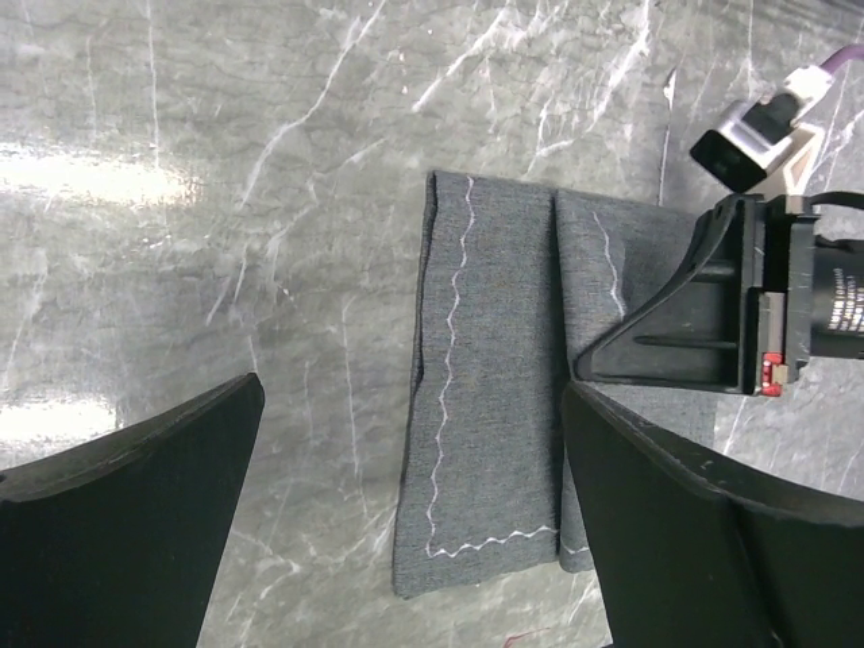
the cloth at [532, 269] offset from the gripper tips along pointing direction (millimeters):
154
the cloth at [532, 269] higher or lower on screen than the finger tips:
higher
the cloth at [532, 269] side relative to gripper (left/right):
right
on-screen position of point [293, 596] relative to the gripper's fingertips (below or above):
below
